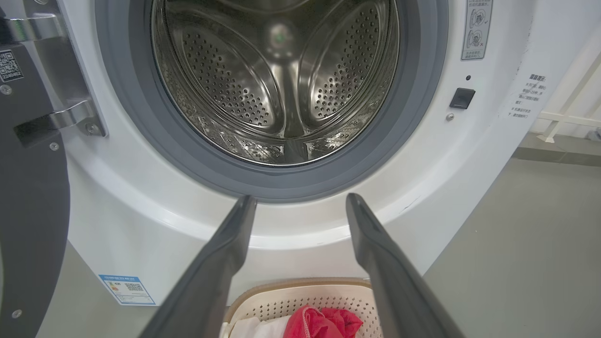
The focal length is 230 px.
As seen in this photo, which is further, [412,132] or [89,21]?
[412,132]

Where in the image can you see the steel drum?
[280,92]

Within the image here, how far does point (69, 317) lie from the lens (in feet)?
1.364

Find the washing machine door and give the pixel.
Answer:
[27, 212]

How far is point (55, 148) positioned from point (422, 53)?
0.377m

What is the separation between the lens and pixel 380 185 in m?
0.330

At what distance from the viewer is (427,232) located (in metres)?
0.352

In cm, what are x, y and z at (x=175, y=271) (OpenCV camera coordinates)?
(-20.9, 17.2, 37.6)

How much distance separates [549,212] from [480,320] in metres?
0.855

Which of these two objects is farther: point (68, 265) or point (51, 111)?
point (68, 265)

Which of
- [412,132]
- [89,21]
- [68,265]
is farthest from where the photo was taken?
[68,265]

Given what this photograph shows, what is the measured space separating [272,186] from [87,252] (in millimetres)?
306

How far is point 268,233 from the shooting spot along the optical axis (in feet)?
1.267

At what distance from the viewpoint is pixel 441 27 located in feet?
0.739

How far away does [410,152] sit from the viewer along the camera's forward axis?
0.990ft

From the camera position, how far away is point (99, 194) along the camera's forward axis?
11.34 inches

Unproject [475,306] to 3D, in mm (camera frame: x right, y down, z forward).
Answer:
(471, 368, 587)

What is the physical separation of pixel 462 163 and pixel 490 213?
2.885 feet

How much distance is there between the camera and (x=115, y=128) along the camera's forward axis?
10.48 inches
